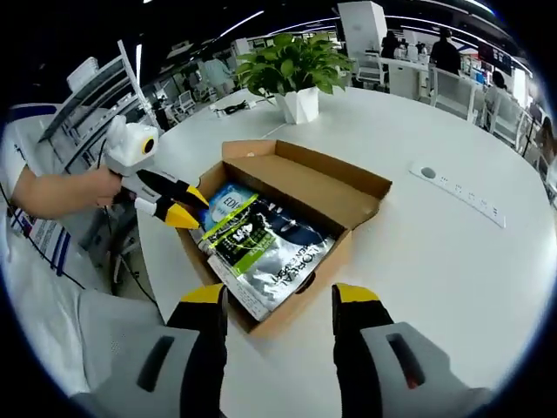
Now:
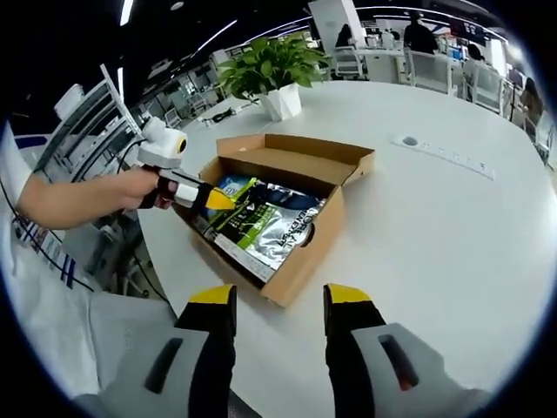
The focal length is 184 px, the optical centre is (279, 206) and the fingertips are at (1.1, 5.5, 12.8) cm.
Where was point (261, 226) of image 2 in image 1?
[257, 255]
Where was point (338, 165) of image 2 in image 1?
[350, 192]
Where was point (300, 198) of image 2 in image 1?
[303, 231]
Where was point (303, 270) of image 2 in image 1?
[296, 311]
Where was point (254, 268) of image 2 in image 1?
[246, 302]
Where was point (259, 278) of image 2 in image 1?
[250, 313]
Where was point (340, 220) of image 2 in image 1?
[343, 260]
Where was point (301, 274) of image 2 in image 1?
[294, 314]
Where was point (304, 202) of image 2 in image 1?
[306, 237]
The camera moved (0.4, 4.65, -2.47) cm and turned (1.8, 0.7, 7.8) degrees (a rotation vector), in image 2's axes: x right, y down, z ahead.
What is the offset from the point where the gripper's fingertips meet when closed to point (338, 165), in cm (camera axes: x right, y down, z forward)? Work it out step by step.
Match in image 1: (350, 192)
Lens distortion: small
Without the rotation = (350, 192) rotated by (-1.8, -0.7, -7.8) degrees = (345, 189)
Disparity in y = 189 - 165 = 24 px
Pixels from centre = 189 - 206 = -17 px
Depth = (focal length · move down - pixels from centre · move ahead) / disparity = (184 · 4.65 - (-17) · (-2.47)) / 24 = (855.6 - 41.99) / 24 = 813.61 / 24 = 33.9 cm
Right of the camera ≈ 11.6 cm
Down from the camera ≈ -7.9 cm
Offset = (right, down, depth) - fingertips = (11.6, -7.9, 33.9) - (1.1, 5.5, 12.8) = (10.5, -13.4, 21.1) cm
Would the fingertips close on that exact spot? no
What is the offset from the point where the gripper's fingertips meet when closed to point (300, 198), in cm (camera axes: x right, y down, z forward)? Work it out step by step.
Match in image 1: (303, 231)
Lens distortion: small
Without the rotation = (303, 231) rotated by (-1.8, -0.7, -7.8) degrees = (304, 233)
Disparity in y = 233 - 198 = 35 px
Pixels from centre = 233 - 206 = 27 px
Depth = (focal length · move down - pixels from centre · move ahead) / disparity = (184 · 4.65 - 27 · (-2.47)) / 35 = (855.6 - (-66.69)) / 35 = 922.29 / 35 = 26.4 cm
Right of the camera = (x - centre x) · depth / focal length = (300 - 279) · 26.4 / 184 = 3.0 cm
Down from the camera = (y - centre y) · depth / focal length = (198 - 206) · 26.4 / 184 = -1.1 cm
Offset = (right, down, depth) - fingertips = (3.0, -1.1, 26.4) - (1.1, 5.5, 12.8) = (1.9, -6.6, 13.6) cm
Would the fingertips close on that exact spot? no
